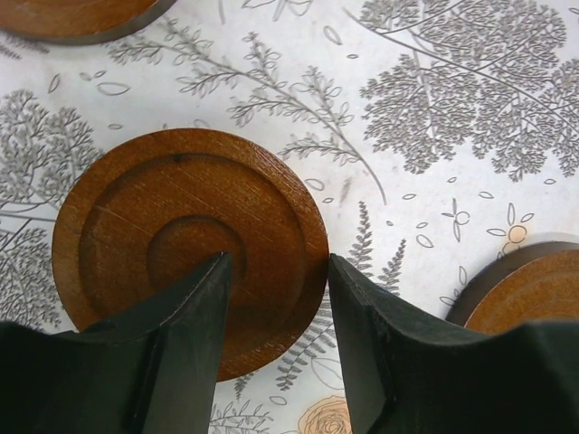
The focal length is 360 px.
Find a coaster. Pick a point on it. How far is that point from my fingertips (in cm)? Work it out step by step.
Where the fingertips would meet: at (279, 263), depth: about 14.9 cm
Coaster: at (174, 198), depth: about 13.6 cm
Forward = object depth - fingertip depth = 13.6 - 14.9 = -1.3 cm
Right of the fingertips: about -4.0 cm
Down from the fingertips: about -2.6 cm
Distance = sqrt(forward^2 + right^2 + down^2) = sqrt((-1.3)^2 + (-4.0)^2 + (-2.6)^2) = 4.9 cm
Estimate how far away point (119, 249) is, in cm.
13.8
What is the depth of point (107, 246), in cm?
13.7
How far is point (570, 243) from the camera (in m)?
0.17
